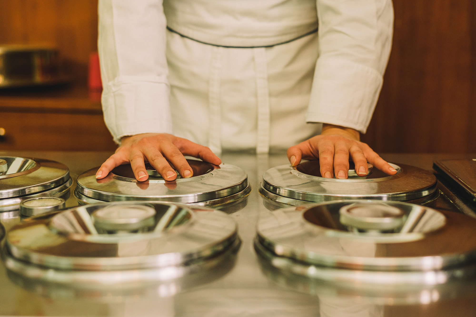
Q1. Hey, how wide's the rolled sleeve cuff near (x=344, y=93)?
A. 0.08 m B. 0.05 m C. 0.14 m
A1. C.

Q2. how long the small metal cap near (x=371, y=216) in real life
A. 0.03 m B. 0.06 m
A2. B.

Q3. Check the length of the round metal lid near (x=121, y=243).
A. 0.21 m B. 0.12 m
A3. A.

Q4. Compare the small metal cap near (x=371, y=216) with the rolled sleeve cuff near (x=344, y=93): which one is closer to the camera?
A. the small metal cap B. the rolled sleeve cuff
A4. A.

